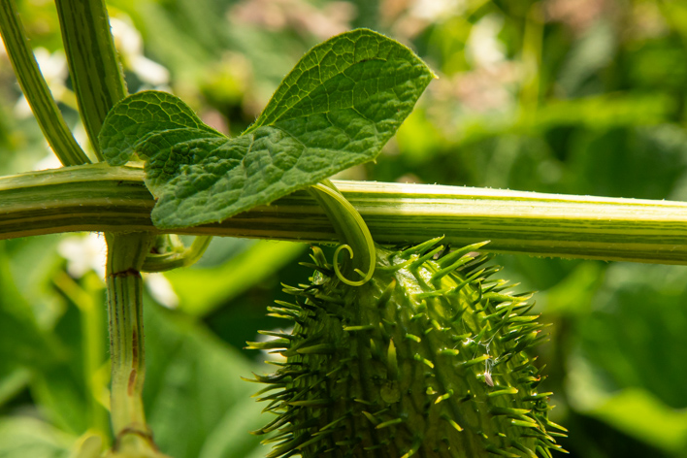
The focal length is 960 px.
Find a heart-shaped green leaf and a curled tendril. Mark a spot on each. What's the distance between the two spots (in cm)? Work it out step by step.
Heart-shaped green leaf: at (282, 134), depth ≈ 12.4 cm
Curled tendril: at (346, 232), depth ≈ 13.4 cm
Offset across the image ≈ 1.4 cm
Depth offset = 13.4 - 12.4 = 1.0 cm
Straight-line distance = √(offset across the image² + depth offset²) = √(1.4² + 1.0²) = 1.7 cm
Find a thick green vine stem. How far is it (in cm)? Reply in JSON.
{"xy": [127, 330], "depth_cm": 13.5}
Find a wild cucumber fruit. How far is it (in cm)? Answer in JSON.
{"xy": [412, 408], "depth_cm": 14.2}
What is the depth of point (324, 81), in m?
0.127
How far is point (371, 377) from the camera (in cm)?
14.3
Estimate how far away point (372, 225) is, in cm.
13.7
